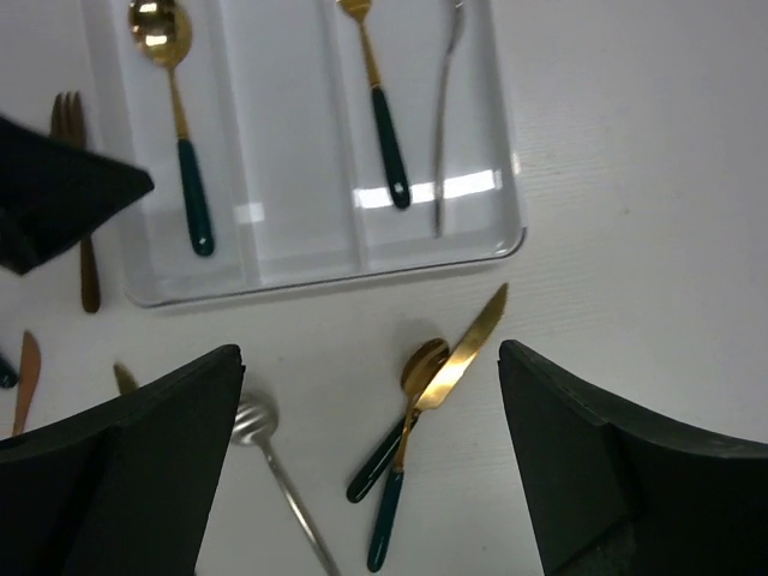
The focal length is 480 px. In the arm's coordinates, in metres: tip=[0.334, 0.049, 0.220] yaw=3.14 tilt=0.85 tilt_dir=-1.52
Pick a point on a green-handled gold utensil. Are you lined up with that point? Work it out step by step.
Green-handled gold utensil: pixel (161, 29)
Spot straight below the gripper: (398, 311)
Gap right in the picture ≈ -0.157 m
Gap up in the picture ≈ 0.195 m
Picture right, in the arm's axes = (cos(yaw), sin(yaw)) = (cos(3.14), sin(3.14)) = (-1.000, 0.002)
Picture up, in the arm's axes = (-sin(yaw), cos(yaw)) = (-0.002, -1.000)
Move = gap right × picture right + gap up × picture up = -0.157 × (-1.000, 0.002) + 0.195 × (-0.002, -1.000) = (0.157, -0.195) m
Target = tip + move = (0.334, 0.049) + (0.157, -0.195) = (0.491, -0.146) m
Distance to move = √(0.157² + (-0.195)²) = 0.250 m
Lined up (within 0.02 m)? 0.250 ≥ 0.02, so no
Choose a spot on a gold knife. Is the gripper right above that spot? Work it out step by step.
Gold knife: pixel (465, 353)
Spot straight below the gripper: (398, 311)
Gap right in the picture ≈ 0.048 m
Gap up in the picture ≈ -0.031 m
Picture right, in the arm's axes = (cos(yaw), sin(yaw)) = (cos(3.14), sin(3.14)) = (-1.000, 0.002)
Picture up, in the arm's axes = (-sin(yaw), cos(yaw)) = (-0.002, -1.000)
Move = gap right × picture right + gap up × picture up = 0.048 × (-1.000, 0.002) + (-0.031) × (-0.002, -1.000) = (-0.048, 0.031) m
Target = tip + move = (0.334, 0.049) + (-0.048, 0.031) = (0.286, 0.080) m
Distance to move = √((-0.048)² + 0.031²) = 0.057 m
Lined up (within 0.02 m)? 0.057 ≥ 0.02, so no
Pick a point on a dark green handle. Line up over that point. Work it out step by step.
Dark green handle: pixel (198, 219)
Spot straight below the gripper: (398, 311)
Gap right in the picture ≈ -0.137 m
Gap up in the picture ≈ 0.067 m
Picture right, in the arm's axes = (cos(yaw), sin(yaw)) = (cos(3.14), sin(3.14)) = (-1.000, 0.002)
Picture up, in the arm's axes = (-sin(yaw), cos(yaw)) = (-0.002, -1.000)
Move = gap right × picture right + gap up × picture up = -0.137 × (-1.000, 0.002) + 0.067 × (-0.002, -1.000) = (0.137, -0.067) m
Target = tip + move = (0.334, 0.049) + (0.137, -0.067) = (0.471, -0.018) m
Distance to move = √(0.137² + (-0.067)²) = 0.153 m
Already lined up (within 0.02 m)? 0.153 ≥ 0.02, so no
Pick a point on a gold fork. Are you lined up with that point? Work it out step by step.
Gold fork: pixel (67, 120)
Spot straight below the gripper: (398, 311)
Gap right in the picture ≈ -0.237 m
Gap up in the picture ≈ 0.141 m
Picture right, in the arm's axes = (cos(yaw), sin(yaw)) = (cos(3.14), sin(3.14)) = (-1.000, 0.002)
Picture up, in the arm's axes = (-sin(yaw), cos(yaw)) = (-0.002, -1.000)
Move = gap right × picture right + gap up × picture up = -0.237 × (-1.000, 0.002) + 0.141 × (-0.002, -1.000) = (0.237, -0.141) m
Target = tip + move = (0.334, 0.049) + (0.237, -0.141) = (0.571, -0.092) m
Distance to move = √(0.237² + (-0.141)²) = 0.276 m
Lined up (within 0.02 m)? 0.276 ≥ 0.02, so no
